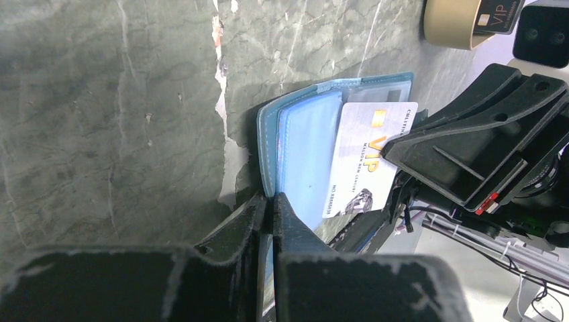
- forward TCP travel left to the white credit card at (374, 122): 5 centimetres
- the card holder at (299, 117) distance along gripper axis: 3 centimetres
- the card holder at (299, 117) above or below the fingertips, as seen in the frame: above
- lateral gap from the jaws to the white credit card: 6 centimetres to the right
